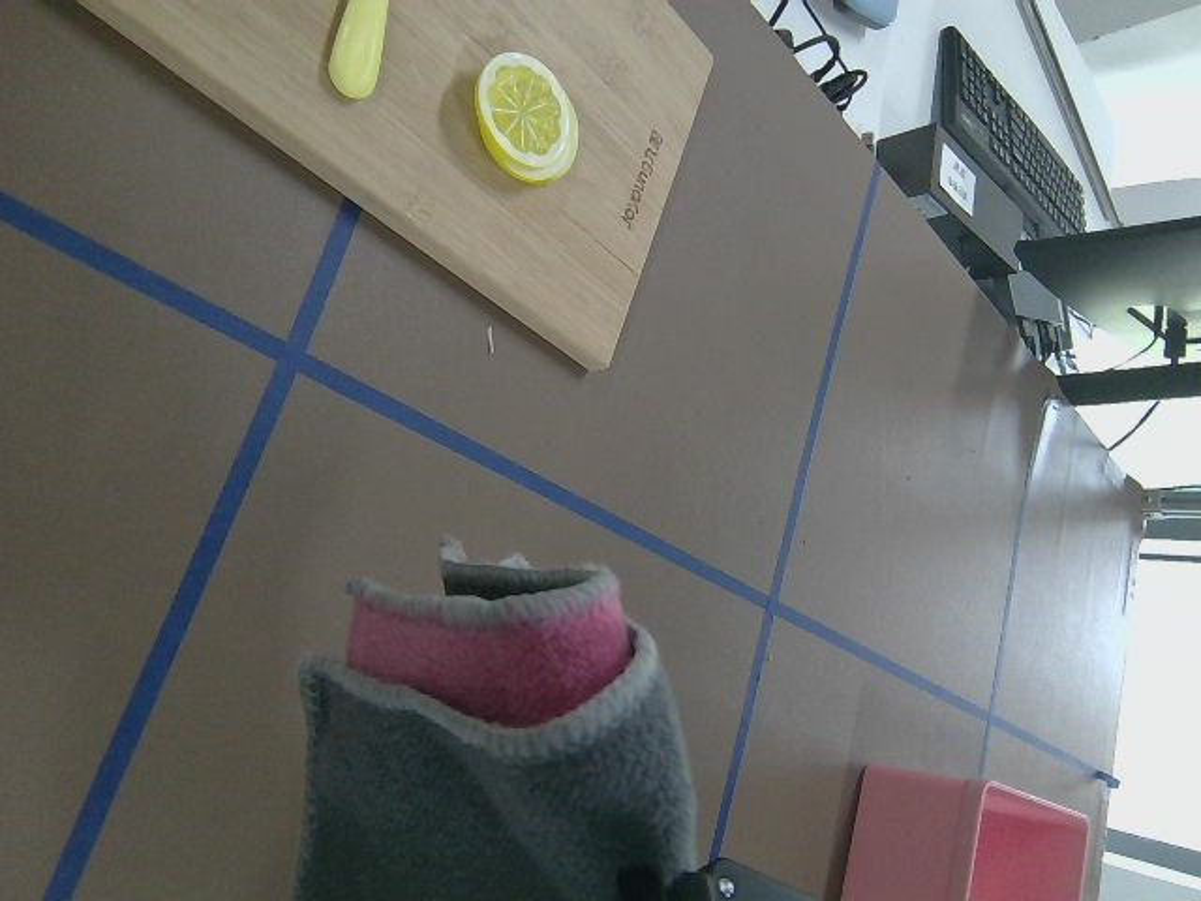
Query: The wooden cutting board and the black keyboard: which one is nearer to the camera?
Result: the wooden cutting board
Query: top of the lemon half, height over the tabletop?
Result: 1.4 in
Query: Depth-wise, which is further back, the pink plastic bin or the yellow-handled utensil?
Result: the pink plastic bin
